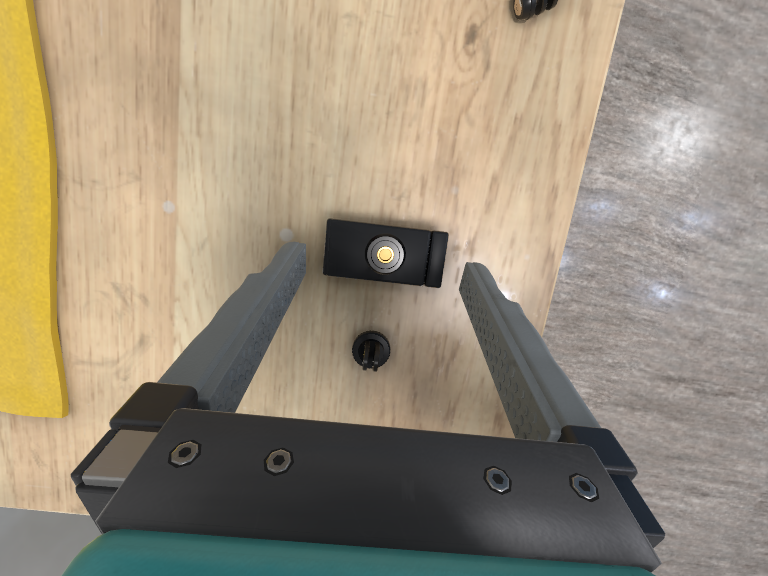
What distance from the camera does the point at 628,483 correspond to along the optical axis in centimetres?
6.9

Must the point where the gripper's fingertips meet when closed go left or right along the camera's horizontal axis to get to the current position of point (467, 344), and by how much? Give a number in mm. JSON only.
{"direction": "right", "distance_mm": 56}

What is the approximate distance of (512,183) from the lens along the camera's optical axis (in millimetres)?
200

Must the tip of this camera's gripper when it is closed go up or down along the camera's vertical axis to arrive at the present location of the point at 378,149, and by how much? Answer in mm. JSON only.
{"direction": "up", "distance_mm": 72}

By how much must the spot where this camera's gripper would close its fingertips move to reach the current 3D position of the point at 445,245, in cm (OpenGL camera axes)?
(3.4, 1.3, -1.1)

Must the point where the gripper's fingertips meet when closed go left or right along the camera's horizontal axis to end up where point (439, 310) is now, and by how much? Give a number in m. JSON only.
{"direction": "right", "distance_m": 0.036}

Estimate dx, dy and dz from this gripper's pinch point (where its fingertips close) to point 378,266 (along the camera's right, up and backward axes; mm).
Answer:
(-4, 1, -9)

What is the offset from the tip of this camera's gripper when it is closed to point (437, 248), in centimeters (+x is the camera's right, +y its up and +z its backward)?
(2.9, 1.1, -1.1)

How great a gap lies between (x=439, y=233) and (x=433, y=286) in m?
0.03

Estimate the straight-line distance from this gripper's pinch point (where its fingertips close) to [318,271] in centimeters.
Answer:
5.8

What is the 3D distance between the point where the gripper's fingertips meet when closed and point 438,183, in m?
0.07

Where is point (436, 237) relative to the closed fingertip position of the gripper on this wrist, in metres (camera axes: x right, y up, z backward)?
(0.028, 0.017, -0.010)

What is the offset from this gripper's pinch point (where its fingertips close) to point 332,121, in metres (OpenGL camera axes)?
(-0.031, 0.088, -0.023)

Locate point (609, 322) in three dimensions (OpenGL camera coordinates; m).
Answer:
(0.803, -0.123, -1.150)

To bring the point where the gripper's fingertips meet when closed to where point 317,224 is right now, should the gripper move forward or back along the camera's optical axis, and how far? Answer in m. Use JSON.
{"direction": "forward", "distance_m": 0.034}

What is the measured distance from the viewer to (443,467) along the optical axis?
0.06 meters

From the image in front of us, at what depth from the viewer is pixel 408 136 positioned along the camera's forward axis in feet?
0.63

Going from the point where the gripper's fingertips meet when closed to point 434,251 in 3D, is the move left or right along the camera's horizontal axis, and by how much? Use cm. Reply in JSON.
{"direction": "right", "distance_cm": 2.8}
